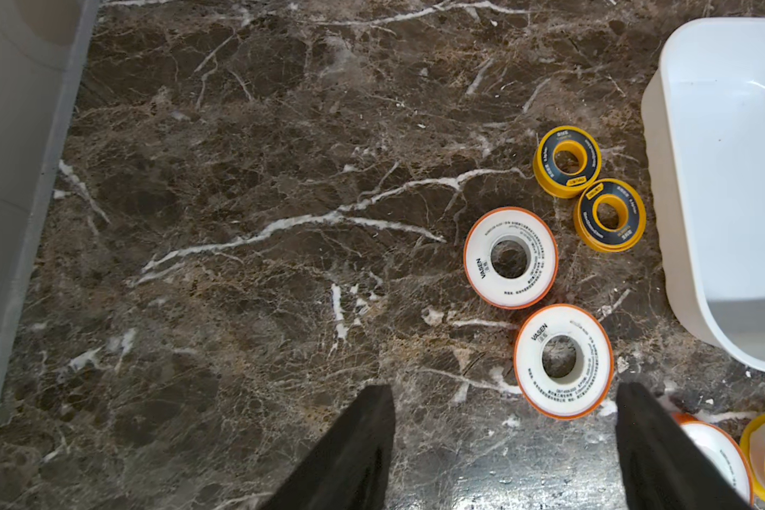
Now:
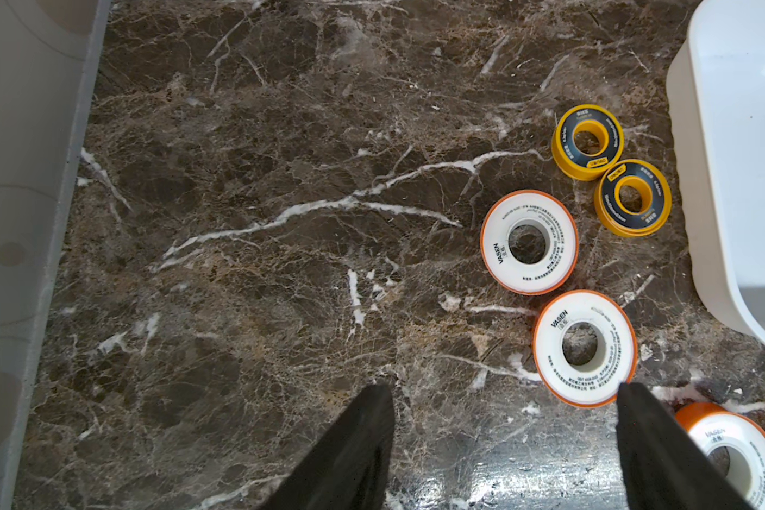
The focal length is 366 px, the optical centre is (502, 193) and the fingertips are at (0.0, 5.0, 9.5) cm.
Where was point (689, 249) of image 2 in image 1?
[663, 264]
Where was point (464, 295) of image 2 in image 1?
[447, 309]
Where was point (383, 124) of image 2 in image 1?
[369, 140]
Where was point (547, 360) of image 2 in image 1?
[528, 373]
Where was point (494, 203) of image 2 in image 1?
[477, 219]
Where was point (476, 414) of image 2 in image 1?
[457, 427]
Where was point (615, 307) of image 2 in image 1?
[593, 321]
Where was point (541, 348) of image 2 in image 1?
[522, 361]
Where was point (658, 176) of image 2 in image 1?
[634, 195]
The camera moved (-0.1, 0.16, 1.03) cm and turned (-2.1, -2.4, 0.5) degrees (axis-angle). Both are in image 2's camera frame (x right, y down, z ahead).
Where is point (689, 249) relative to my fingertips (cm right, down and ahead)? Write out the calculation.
Match in image 1: (663, 264)
Lens distortion: small
Corrected for the turn = (663, 264) rotated by (2.1, 2.4, -0.5) degrees = (681, 250)
Shift in x = 681 - 689 = -8 px, too small to triangulate
Estimated depth ≈ 28.0 cm
Right of the camera ≈ 14.4 cm
Down from the camera ≈ 3.9 cm
Offset = (right, down, depth) - fingertips = (14.4, 3.9, 28.0) - (0.0, 5.0, 9.5) = (14.4, -1.1, 18.5) cm
Between the fingers? no
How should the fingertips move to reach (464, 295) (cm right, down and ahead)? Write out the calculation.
Match in image 1: (447, 309)
Lens distortion: small
Corrected for the turn = (447, 309) rotated by (2.1, 2.4, -0.5) degrees = (464, 294)
Shift in y = 294 - 295 = -1 px, too small to triangulate
Estimated depth ≈ 27.9 cm
Right of the camera ≈ -2.9 cm
Down from the camera ≈ 7.3 cm
Offset = (right, down, depth) - fingertips = (-2.9, 7.3, 27.9) - (0.0, 5.0, 9.5) = (-2.9, 2.3, 18.4) cm
Between the fingers? no
